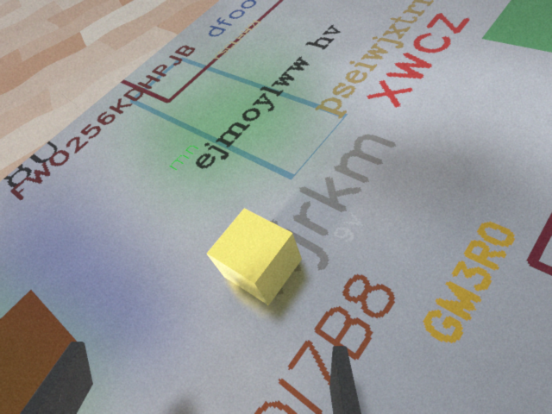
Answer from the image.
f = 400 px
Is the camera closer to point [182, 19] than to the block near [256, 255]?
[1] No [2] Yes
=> 1
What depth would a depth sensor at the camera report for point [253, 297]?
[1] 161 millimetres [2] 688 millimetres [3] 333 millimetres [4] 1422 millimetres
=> 1
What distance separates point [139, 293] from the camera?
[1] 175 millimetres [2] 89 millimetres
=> 1
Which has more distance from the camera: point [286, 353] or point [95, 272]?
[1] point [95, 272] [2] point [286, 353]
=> 1
